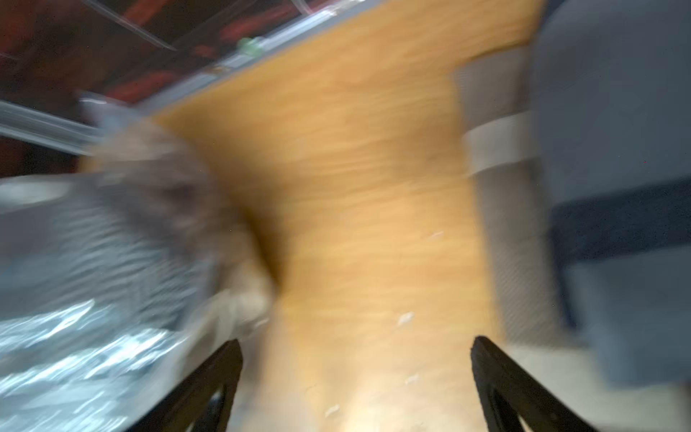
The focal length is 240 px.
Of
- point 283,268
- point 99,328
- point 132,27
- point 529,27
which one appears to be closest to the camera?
point 99,328

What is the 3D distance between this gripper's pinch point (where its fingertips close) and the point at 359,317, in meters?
0.142

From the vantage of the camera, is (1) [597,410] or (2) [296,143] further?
(2) [296,143]

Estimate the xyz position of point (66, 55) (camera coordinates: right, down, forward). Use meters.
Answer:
(-0.452, -0.238, 0.388)

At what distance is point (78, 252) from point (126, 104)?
47.7cm

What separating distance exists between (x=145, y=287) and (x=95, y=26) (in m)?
0.400

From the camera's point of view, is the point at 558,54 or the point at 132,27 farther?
the point at 132,27

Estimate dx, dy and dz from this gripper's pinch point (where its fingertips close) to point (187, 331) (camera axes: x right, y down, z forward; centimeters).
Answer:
(-11.0, 2.3, 6.9)

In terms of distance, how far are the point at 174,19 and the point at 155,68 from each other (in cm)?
12.5

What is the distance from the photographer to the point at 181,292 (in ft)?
0.567

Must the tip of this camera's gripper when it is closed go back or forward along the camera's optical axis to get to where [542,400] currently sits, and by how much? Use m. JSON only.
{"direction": "back", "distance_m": 0.031}

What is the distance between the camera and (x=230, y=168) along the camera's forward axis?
0.346 m

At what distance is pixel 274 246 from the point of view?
0.289 metres

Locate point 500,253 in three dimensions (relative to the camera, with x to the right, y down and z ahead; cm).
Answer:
(11.1, 2.6, 17.5)

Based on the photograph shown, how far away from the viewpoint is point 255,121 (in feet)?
1.111

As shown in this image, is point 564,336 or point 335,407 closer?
point 564,336

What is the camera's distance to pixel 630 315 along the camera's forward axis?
0.122 metres

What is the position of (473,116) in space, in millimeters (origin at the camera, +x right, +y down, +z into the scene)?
(104, -75, 198)

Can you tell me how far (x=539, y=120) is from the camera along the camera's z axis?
16.9cm

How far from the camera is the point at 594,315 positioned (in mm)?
132

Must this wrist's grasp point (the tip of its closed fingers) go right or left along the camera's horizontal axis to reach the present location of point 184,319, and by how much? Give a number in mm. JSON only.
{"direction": "left", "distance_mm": 113}

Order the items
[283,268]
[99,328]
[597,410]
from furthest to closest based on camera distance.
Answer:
1. [283,268]
2. [99,328]
3. [597,410]

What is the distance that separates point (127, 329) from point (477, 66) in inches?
12.87

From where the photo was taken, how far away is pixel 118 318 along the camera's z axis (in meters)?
0.165

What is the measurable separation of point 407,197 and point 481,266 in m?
0.081

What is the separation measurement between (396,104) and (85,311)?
295 mm

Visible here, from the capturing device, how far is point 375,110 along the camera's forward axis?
0.256 meters
